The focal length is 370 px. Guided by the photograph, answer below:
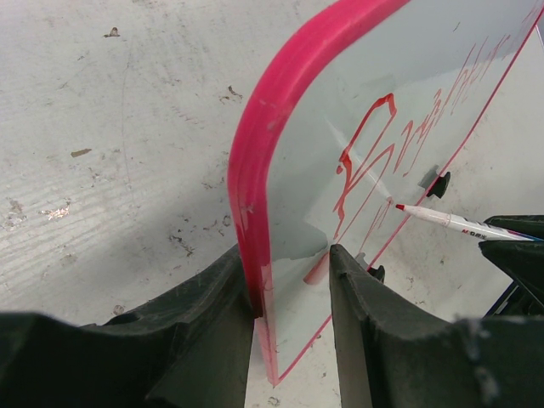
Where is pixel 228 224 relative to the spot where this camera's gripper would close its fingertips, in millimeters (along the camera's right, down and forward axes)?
(-42, -2, 150)

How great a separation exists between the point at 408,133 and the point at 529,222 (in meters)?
0.127

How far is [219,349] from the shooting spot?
0.090m

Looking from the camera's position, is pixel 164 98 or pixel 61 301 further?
pixel 164 98

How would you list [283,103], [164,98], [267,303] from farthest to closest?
[164,98] → [267,303] → [283,103]

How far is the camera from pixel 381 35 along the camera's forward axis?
8.0cm

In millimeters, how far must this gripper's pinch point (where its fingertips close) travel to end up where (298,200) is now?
57

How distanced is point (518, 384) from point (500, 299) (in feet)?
1.712

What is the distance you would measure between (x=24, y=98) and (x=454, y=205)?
428 mm

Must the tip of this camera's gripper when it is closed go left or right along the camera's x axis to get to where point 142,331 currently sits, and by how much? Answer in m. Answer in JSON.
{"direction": "left", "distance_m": 0.028}

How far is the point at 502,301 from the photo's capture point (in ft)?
1.497

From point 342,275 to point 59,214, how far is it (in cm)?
21.3

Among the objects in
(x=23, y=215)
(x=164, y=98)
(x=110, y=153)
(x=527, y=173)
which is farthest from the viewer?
(x=527, y=173)

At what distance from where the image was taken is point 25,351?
3.5cm

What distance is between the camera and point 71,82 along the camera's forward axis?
25.9 centimetres

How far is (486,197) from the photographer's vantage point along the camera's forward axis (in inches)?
18.28

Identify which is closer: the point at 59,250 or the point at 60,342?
the point at 60,342

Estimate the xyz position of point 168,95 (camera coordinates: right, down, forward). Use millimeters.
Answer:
(-78, -82, 288)

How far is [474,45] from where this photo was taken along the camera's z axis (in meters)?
0.158

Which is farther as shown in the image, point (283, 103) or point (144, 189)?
point (144, 189)

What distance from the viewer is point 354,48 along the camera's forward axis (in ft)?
0.241

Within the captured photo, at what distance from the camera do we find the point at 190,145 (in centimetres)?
29.2

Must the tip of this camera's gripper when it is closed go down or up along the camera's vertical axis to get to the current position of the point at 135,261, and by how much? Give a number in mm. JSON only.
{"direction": "down", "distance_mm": 21}

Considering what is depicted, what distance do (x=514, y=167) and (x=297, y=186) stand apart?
54.1cm

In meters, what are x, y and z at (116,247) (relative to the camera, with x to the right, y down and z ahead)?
(-0.106, 0.030, 0.260)

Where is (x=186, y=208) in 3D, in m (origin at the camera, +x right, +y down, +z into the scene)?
(-0.064, 0.004, 0.285)

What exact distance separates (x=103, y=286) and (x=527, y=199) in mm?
558
